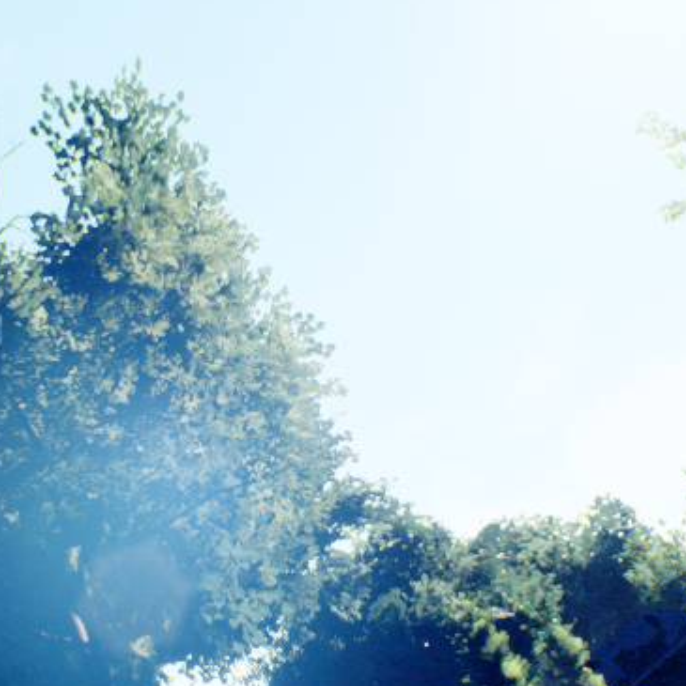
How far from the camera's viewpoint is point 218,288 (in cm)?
2525

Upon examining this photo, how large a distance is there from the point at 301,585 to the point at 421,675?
34960 mm

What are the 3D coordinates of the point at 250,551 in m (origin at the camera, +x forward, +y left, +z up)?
(17.96, 2.92, -6.62)

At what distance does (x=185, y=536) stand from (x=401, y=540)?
165 ft

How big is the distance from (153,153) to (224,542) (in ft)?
61.3

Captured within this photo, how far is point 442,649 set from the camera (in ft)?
166

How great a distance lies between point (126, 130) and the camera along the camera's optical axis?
92.2 ft

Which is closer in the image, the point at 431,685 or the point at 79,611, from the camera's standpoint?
the point at 79,611

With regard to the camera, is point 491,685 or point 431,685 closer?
point 491,685

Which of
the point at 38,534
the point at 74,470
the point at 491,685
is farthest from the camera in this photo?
the point at 491,685

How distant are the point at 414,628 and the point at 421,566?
10.3m

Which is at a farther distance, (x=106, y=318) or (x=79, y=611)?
(x=79, y=611)

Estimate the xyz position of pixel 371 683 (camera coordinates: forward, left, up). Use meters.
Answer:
(49.89, -2.51, -30.17)

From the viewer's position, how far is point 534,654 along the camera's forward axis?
62.1 m

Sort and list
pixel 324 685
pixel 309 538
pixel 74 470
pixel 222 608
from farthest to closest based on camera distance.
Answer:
1. pixel 324 685
2. pixel 309 538
3. pixel 222 608
4. pixel 74 470

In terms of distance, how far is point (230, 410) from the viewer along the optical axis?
16.8 metres

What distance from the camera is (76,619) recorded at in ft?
49.5

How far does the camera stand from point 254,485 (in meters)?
25.1

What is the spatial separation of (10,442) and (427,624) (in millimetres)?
48280

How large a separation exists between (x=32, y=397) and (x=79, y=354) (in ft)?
5.81

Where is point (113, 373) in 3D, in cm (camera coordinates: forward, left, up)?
(1468, 585, -80)

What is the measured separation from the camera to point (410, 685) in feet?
173

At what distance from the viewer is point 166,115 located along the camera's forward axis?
28.8 meters
